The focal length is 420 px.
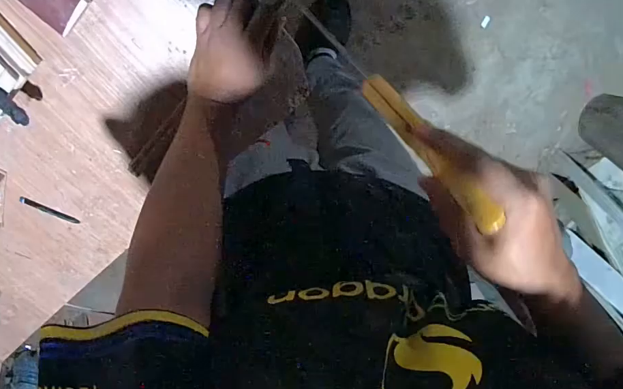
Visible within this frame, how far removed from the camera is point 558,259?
26.5cm

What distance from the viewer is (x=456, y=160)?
0.257 m

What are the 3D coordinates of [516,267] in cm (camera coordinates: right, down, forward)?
(13.6, 5.2, 25.6)

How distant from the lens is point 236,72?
42.7 cm

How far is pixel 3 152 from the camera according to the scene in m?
0.482

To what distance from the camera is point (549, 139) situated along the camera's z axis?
163.4cm

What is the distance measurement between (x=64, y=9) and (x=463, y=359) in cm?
51.0

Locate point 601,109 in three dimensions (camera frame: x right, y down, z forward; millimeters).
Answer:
(1328, -353, 1561)

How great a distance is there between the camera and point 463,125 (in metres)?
1.500

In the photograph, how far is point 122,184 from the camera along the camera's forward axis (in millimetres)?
551

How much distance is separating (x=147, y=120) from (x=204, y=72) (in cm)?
12.6

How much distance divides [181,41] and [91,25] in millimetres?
118

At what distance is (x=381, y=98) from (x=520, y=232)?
0.449 feet

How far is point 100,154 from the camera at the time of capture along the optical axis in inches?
20.31

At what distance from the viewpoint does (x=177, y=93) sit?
0.492 m

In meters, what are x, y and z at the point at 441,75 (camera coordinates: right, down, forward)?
(0.446, -0.405, 1.357)
